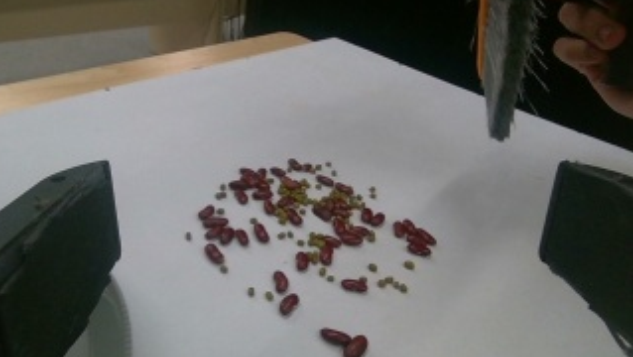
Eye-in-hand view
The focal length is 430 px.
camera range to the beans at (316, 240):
11.8 inches
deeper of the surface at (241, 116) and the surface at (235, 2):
The surface at (235, 2)
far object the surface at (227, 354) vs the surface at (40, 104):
The surface at (40, 104)
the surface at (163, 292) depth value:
9.6 inches
